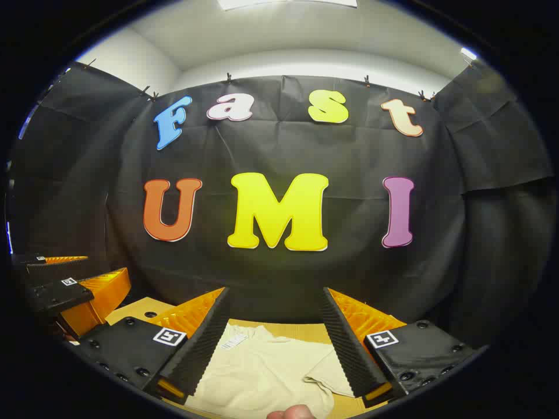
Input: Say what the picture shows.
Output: A fisheye view shows black and orange gripper jaws over a cream cloth on a table, with a fingertip at the bottom edge and colourful letters spelling "Fast UMI" on a black curtain behind.
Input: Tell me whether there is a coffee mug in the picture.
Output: No, there is no coffee mug in the picture.
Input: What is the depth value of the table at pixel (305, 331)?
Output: The estimated depth of the table at pixel (305, 331) from the camera is 52.8 cm.
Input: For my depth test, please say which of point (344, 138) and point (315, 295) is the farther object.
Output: Of point (344, 138) and point (315, 295), the one farther from the camera is point (344, 138).
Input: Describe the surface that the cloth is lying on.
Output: The cloth is lying on a light brown, wood-coloured tabletop.
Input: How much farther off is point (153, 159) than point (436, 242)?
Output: The front-to-back separation from point (436, 242) back to point (153, 159) is 15.7 cm.
